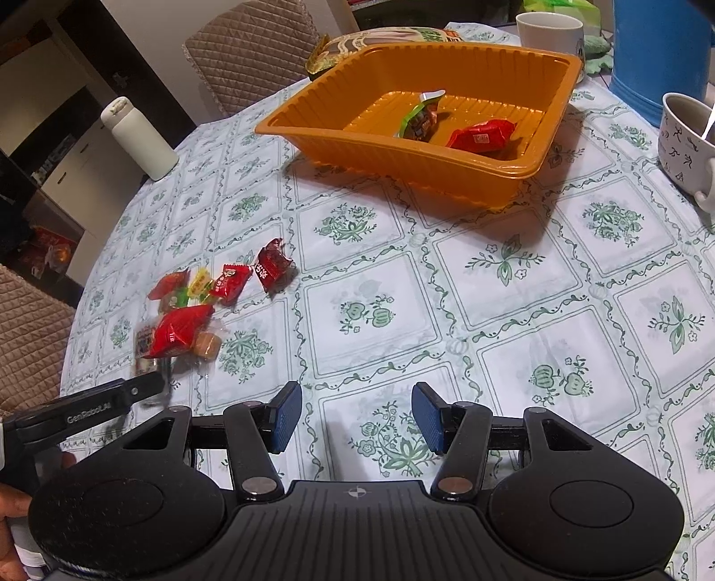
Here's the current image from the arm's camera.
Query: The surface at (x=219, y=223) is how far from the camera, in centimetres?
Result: Roughly 34.9 centimetres from the viewpoint.
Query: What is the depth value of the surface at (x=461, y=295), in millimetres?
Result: It's about 207 millimetres away.
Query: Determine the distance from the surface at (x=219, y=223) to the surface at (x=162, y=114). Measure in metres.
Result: My estimate is 3.030 metres.
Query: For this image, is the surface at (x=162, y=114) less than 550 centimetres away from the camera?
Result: Yes
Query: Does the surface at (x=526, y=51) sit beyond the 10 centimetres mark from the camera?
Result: Yes
